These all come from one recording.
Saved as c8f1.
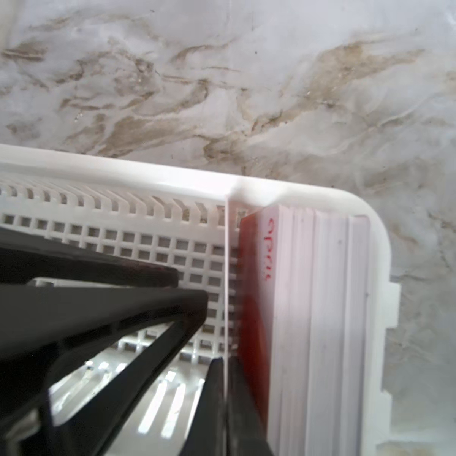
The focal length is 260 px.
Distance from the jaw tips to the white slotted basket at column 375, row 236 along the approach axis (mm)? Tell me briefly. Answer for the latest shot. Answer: Roughly 5 mm.
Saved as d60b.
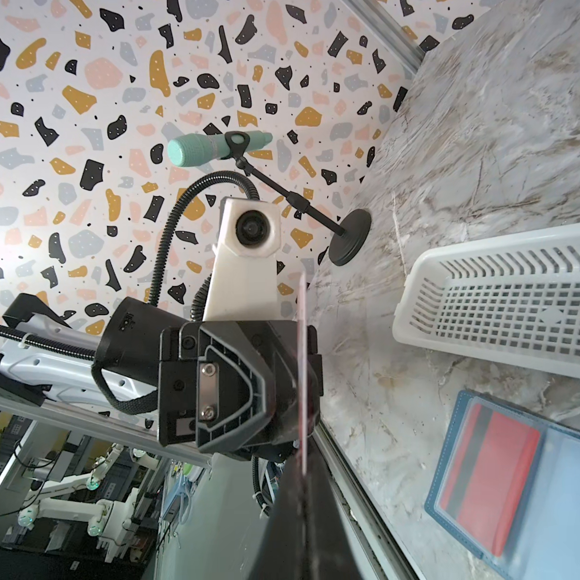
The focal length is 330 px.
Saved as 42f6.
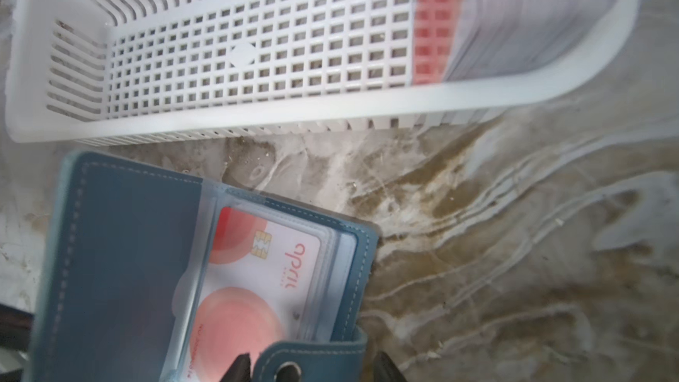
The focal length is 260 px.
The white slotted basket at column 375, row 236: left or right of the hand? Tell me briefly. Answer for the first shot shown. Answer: Pretty sure it's right.
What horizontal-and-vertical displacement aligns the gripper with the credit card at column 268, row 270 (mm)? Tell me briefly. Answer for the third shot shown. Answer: The offset is 19 mm left and 13 mm up.
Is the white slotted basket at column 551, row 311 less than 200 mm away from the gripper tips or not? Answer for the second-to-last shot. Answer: Nope
